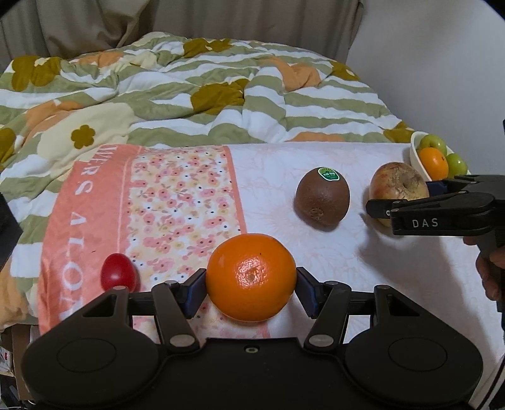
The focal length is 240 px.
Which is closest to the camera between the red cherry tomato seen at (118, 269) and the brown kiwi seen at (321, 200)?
the red cherry tomato

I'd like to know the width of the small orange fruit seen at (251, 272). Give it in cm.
5.4cm

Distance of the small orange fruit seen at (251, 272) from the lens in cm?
12.7cm

